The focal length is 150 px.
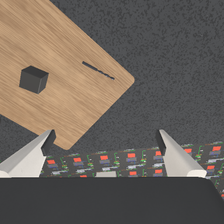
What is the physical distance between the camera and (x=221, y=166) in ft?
6.24

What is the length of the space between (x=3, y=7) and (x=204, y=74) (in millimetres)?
477

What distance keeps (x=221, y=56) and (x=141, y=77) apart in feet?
0.65

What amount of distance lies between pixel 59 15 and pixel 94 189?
1.180 ft

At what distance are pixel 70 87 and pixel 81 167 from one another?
180.6 centimetres

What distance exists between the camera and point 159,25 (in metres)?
0.32

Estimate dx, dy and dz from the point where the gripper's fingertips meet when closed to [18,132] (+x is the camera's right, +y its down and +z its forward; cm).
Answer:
(-29.2, 4.5, 34.0)

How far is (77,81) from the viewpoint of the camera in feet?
1.28

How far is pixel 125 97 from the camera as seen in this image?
1.343ft

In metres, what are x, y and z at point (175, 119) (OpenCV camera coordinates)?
(0.194, 0.024, 0.442)

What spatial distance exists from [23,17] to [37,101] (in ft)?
0.66

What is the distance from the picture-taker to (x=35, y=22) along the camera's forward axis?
0.33 m

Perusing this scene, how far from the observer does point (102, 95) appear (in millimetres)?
408

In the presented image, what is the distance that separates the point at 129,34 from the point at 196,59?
172 millimetres

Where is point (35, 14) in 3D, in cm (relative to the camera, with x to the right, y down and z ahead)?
(-16.0, -20.5, 31.9)

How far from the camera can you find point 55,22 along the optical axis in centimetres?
32.4

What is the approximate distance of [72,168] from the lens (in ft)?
6.56

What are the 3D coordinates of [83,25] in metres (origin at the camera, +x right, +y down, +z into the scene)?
(-0.063, -0.188, 0.326)

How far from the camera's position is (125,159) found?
6.193 ft
